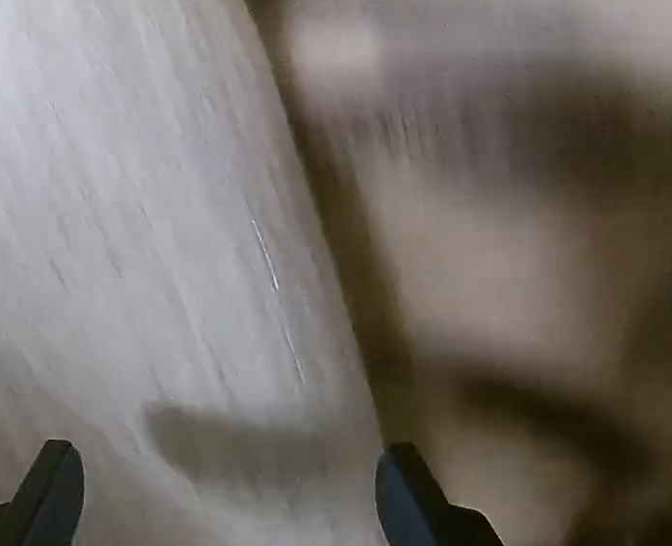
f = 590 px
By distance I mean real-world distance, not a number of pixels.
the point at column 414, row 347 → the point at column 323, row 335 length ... 0.021 meters
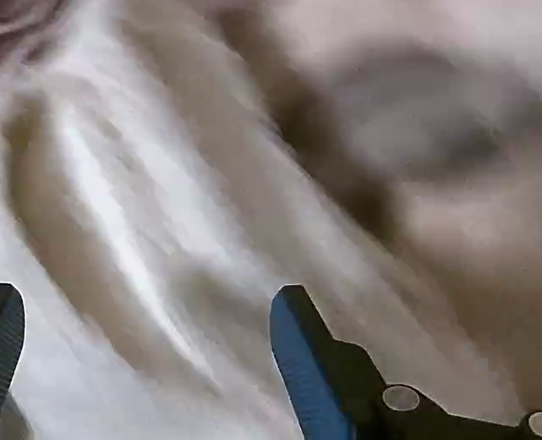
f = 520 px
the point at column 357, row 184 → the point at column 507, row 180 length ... 0.069 meters
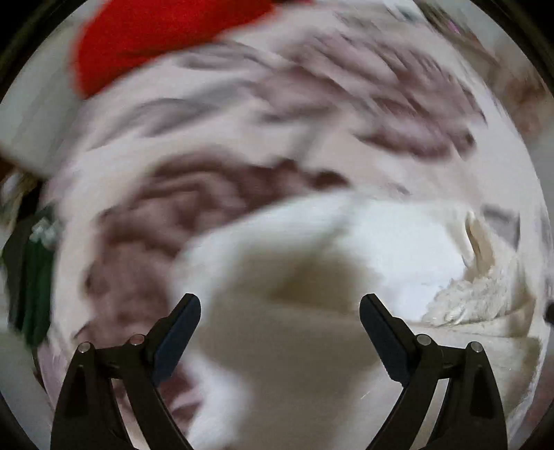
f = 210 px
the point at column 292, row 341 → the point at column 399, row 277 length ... 0.127 meters
